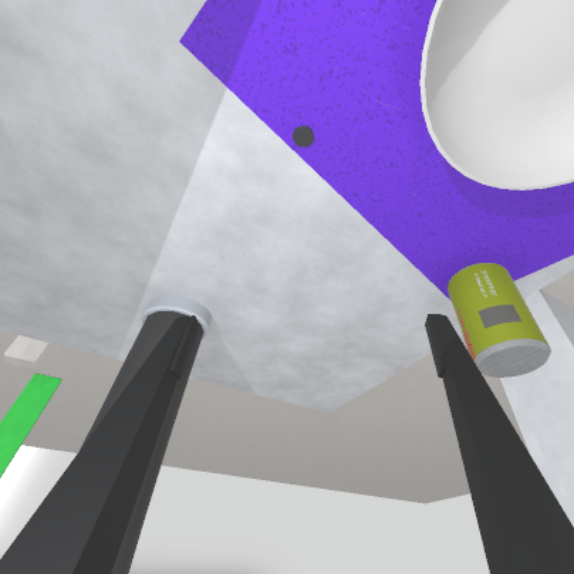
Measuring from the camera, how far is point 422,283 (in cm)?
39.1

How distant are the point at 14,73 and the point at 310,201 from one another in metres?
0.25

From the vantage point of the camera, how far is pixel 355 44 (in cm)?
20.5

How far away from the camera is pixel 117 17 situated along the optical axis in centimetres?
21.6

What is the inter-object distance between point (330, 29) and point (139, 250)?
308 mm

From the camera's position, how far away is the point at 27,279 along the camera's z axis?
457 mm

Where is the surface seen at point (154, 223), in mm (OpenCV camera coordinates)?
(-140, -72, 361)

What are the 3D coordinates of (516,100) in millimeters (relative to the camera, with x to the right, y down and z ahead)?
(180, -147, 212)

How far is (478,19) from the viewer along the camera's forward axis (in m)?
0.18

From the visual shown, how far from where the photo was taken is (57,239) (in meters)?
0.40

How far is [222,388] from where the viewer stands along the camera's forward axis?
236.2 centimetres

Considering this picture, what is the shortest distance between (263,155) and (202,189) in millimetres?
75

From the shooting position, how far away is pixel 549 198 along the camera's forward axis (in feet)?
0.91
